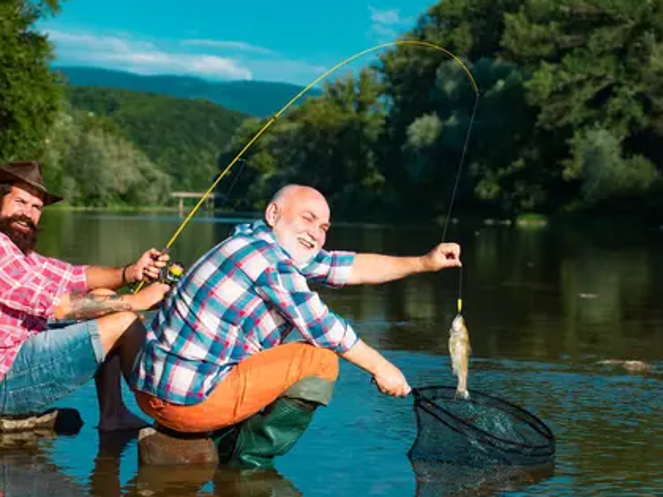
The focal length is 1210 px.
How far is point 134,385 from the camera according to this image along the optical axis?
5.89 metres

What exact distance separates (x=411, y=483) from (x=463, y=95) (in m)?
65.9

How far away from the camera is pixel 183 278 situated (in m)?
5.65

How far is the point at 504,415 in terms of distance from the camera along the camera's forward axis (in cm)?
641

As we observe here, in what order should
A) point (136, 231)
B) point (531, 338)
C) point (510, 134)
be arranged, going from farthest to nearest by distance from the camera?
point (510, 134) → point (136, 231) → point (531, 338)

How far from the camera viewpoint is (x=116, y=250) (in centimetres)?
2860

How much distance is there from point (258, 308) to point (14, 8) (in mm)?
42352

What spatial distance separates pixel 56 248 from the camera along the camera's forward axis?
91.6ft

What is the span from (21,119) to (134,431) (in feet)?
139

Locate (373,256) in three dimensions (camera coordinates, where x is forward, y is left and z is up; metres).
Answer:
(6.54, -0.23, -0.04)

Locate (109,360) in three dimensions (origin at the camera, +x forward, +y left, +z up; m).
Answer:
(6.64, 1.21, -0.61)

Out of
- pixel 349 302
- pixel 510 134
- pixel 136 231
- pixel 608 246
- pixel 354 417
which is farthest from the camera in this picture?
pixel 510 134

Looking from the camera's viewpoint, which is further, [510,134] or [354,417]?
[510,134]

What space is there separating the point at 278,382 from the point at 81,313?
1.21 m

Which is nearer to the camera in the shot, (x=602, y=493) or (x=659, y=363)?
(x=602, y=493)

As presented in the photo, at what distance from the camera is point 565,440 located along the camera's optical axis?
22.1 ft

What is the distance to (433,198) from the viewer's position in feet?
262

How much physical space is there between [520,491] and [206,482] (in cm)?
147

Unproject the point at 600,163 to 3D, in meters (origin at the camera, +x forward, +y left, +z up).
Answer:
(53.95, -11.99, 3.80)

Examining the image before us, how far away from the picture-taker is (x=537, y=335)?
11.9 metres

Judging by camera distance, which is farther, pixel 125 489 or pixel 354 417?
pixel 354 417

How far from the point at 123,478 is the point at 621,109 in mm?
53998

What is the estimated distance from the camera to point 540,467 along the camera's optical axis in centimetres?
609
